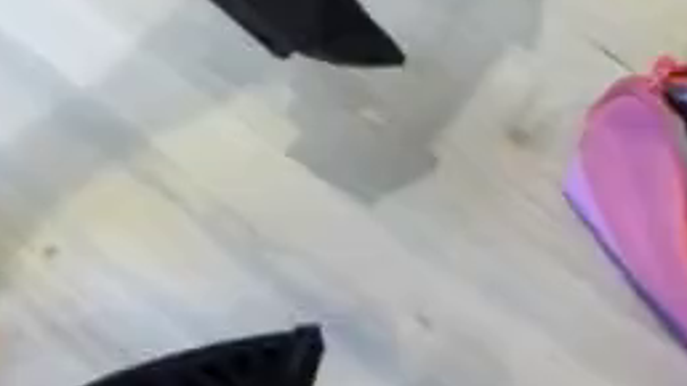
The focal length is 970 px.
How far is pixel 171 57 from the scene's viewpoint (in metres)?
0.652

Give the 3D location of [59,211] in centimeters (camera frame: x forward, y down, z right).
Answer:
(61.1, 1.2, -16.1)

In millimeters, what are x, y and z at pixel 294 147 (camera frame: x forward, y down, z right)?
(608, -27, -28)

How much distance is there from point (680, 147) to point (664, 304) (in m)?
0.090

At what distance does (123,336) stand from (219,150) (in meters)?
0.124

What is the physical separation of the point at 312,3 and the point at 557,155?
191 mm

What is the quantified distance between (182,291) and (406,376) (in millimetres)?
137

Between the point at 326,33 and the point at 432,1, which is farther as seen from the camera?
the point at 432,1

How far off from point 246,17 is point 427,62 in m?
0.186

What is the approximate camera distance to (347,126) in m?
0.610

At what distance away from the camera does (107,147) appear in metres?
0.627

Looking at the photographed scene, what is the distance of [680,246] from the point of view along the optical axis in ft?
1.516

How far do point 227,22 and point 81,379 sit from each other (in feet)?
0.794

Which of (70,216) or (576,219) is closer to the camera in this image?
(576,219)

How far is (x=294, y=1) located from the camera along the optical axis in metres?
0.464

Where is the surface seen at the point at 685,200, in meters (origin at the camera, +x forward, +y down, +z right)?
(0.462, 0.003, 0.168)

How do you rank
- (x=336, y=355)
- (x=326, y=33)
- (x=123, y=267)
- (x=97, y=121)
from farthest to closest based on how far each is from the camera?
(x=97, y=121) > (x=123, y=267) > (x=336, y=355) > (x=326, y=33)

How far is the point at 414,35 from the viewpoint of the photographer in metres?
0.634

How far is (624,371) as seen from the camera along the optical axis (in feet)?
1.681

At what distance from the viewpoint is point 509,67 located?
24.13 inches

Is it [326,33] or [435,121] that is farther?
[435,121]

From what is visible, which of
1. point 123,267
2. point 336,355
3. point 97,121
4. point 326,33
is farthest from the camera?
point 97,121

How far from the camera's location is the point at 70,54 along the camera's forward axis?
2.175 feet
